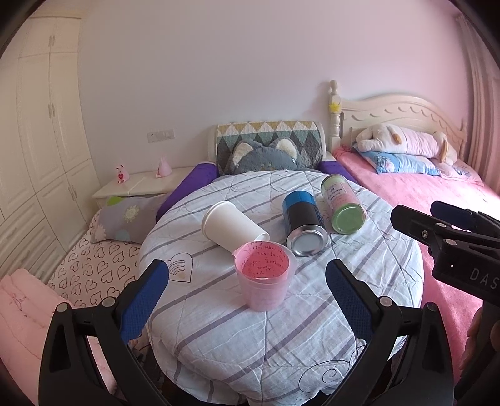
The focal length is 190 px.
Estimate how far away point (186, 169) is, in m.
1.45
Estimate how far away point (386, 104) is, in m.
1.01
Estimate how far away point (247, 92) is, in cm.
116.9
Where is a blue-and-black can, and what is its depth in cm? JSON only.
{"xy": [308, 236], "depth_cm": 26.8}
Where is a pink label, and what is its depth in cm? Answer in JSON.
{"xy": [341, 193], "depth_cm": 32.5}
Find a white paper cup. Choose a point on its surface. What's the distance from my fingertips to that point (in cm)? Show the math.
Where the fingertips would meet: pixel (245, 255), depth: about 13.1 cm
White paper cup: pixel (224, 224), depth: about 29.1 cm
Ahead = object depth - fingertip depth = 29.1 - 13.1 = 16.0 cm
Right of the fingertips: about -3.1 cm
Down from the fingertips: about -0.6 cm
Distance = sqrt(ahead^2 + right^2 + down^2) = sqrt(16.0^2 + (-3.1)^2 + (-0.6)^2) = 16.3 cm
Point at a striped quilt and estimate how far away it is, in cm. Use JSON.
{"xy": [226, 353], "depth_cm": 16.8}
